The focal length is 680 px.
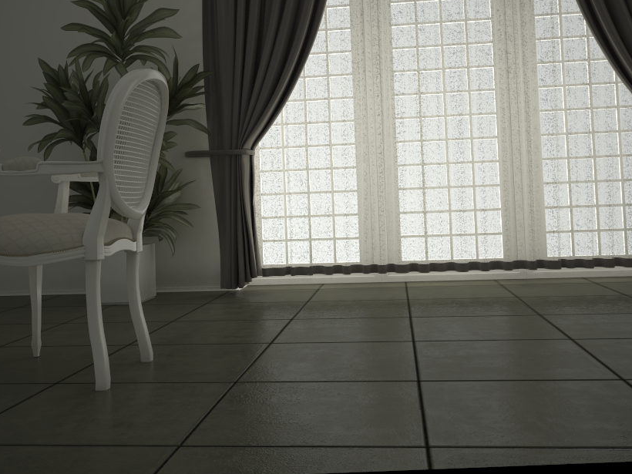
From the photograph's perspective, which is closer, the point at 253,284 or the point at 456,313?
the point at 456,313

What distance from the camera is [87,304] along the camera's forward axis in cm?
224

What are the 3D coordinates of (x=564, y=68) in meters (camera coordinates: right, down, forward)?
(1.63, -1.10, 4.38)

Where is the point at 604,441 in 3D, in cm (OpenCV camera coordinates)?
(66, 46, 161)

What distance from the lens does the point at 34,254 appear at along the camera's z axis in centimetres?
217

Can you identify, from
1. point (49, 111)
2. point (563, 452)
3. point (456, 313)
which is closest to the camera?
point (563, 452)

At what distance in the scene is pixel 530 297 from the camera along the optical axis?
390cm

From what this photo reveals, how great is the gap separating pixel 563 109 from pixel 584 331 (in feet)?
6.64

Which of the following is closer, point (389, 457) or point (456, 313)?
point (389, 457)

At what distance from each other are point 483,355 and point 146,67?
10.9 ft

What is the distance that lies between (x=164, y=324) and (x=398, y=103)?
2119mm

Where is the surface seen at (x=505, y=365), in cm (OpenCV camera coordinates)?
(64, 43, 234)

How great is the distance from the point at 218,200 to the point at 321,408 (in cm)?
282

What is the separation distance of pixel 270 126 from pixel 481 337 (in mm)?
2204

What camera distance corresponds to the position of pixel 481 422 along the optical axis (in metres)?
1.77

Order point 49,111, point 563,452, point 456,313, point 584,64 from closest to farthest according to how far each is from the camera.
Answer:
point 563,452 → point 456,313 → point 584,64 → point 49,111

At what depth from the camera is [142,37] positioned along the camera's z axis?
12.8ft

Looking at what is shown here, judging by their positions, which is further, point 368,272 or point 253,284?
point 253,284

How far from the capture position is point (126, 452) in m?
1.65

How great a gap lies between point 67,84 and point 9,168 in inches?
95.0

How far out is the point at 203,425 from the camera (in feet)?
6.00

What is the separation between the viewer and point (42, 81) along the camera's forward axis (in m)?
4.85

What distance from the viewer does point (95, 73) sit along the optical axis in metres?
4.80
